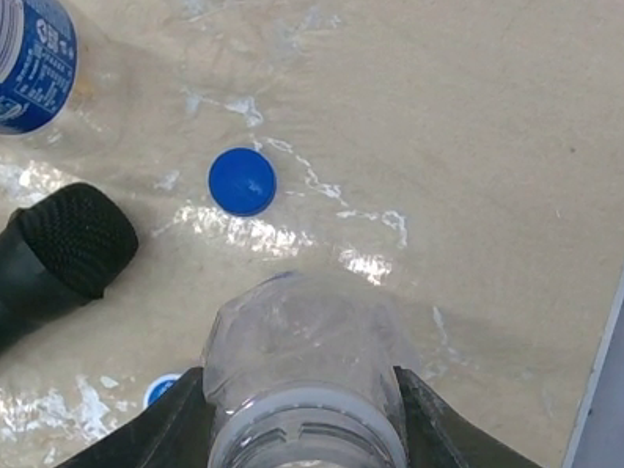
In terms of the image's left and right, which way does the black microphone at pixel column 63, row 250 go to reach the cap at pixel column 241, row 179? right
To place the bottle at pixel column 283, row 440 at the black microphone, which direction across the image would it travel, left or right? left
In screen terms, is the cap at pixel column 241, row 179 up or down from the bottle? up
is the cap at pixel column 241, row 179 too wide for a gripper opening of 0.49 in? Yes
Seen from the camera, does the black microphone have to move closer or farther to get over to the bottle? closer
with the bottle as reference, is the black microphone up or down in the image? up
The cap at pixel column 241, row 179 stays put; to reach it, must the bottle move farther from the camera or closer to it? farther
